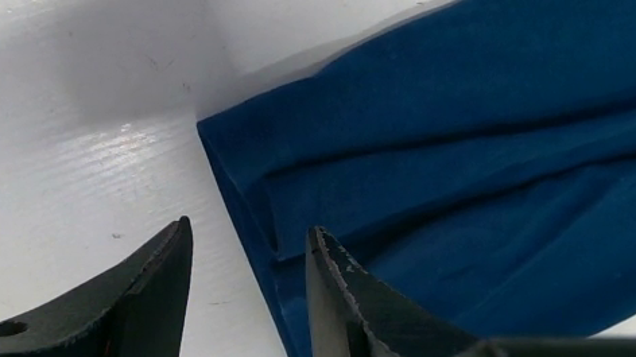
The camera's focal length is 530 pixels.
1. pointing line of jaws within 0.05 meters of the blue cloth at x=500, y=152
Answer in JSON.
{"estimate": false}
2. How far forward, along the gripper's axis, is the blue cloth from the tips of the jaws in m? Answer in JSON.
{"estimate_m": 0.068}
